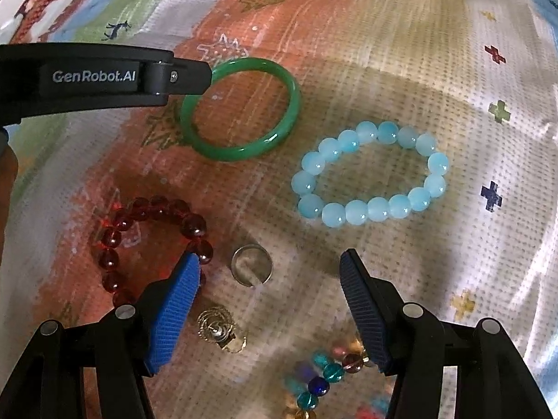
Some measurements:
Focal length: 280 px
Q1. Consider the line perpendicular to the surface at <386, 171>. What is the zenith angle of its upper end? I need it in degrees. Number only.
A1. 0

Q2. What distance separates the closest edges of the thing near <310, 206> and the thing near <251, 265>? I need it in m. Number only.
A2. 0.024

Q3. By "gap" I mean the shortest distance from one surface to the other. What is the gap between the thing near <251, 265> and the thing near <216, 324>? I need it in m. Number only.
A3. 0.014

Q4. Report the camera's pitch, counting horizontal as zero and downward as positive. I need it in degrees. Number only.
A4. 72

